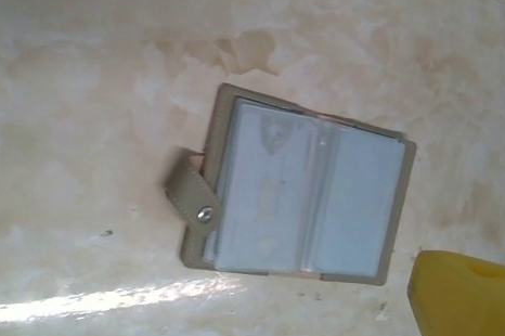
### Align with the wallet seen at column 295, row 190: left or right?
Right

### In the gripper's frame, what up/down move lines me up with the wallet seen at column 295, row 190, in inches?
3.3 inches down

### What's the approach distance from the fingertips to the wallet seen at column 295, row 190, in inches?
About 5.6 inches

